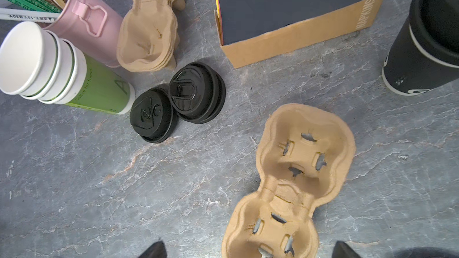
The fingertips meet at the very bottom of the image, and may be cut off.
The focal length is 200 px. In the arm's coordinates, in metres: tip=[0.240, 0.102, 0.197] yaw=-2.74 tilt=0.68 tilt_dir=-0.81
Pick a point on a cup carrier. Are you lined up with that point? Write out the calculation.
Cup carrier: pixel (304, 155)
Where the gripper would land, going straight down: (280, 208)
Gap right in the picture ≈ 0.029 m
Gap up in the picture ≈ 0.061 m
Picture right, in the arm's axes = (cos(yaw), sin(yaw)) = (cos(-2.74), sin(-2.74)) = (-0.920, -0.391)
Picture up, in the arm's axes = (-sin(yaw), cos(yaw)) = (0.391, -0.920)
Move = gap right × picture right + gap up × picture up = 0.029 × (-0.920, -0.391) + 0.061 × (0.391, -0.920) = (-0.003, -0.067) m
Goal = tip + move = (0.240, 0.102) + (-0.003, -0.067) = (0.237, 0.035) m
Length of the move = √((-0.003)² + (-0.067)²) = 0.067 m
Lined up (within 0.02 m)? 0.067 ≥ 0.02, so no
